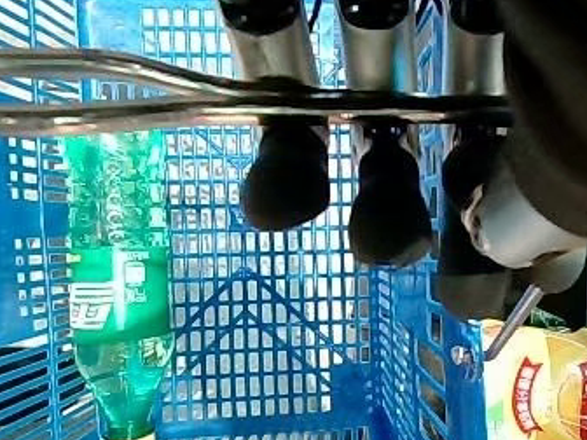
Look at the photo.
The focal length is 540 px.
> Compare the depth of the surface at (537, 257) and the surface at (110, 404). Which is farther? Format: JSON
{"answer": "surface at (110, 404)"}
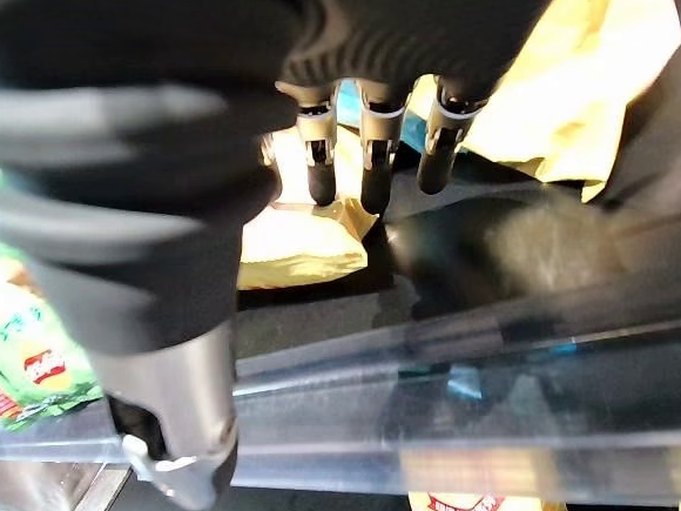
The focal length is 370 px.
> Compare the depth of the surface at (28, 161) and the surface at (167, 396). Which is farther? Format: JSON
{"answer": "surface at (167, 396)"}
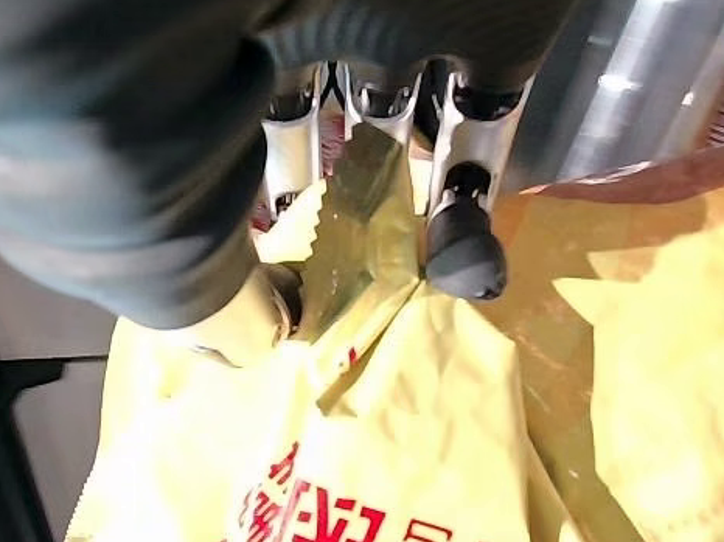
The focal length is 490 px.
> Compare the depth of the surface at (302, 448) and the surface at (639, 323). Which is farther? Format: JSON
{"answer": "surface at (639, 323)"}
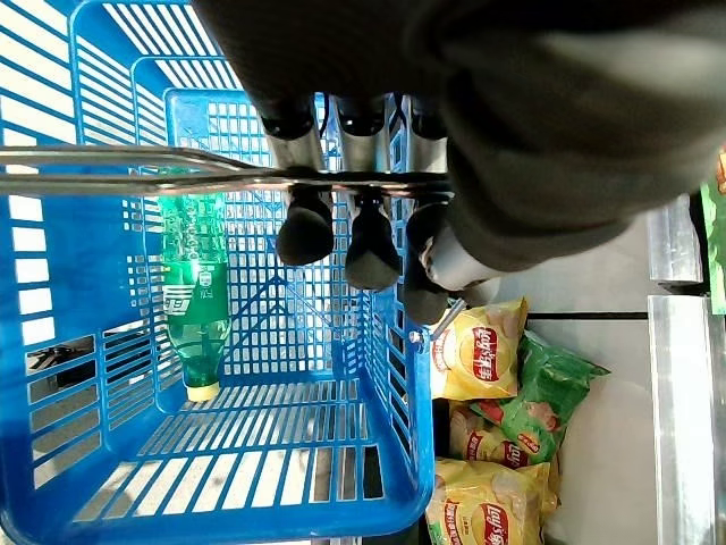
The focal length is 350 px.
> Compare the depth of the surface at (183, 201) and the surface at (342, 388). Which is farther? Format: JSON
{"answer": "surface at (342, 388)"}
